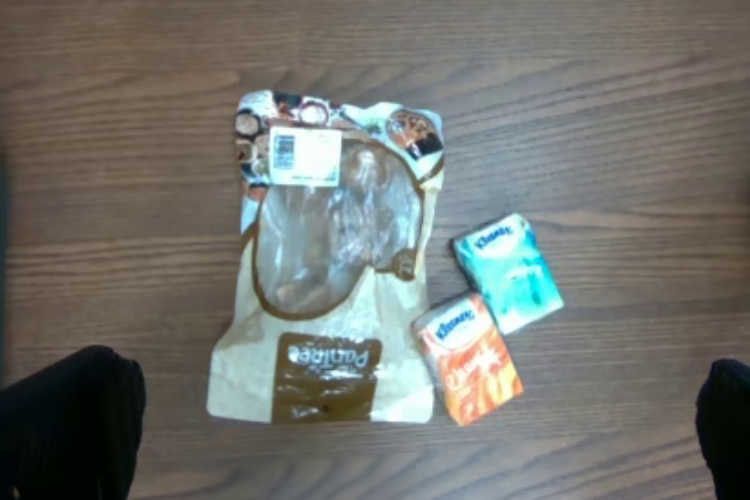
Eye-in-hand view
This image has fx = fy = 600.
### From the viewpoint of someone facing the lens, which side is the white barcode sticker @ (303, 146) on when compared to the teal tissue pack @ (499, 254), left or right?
Right.

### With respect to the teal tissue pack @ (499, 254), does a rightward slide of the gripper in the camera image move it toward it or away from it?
Toward it.

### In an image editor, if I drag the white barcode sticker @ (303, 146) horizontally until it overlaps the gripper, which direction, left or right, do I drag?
Right.

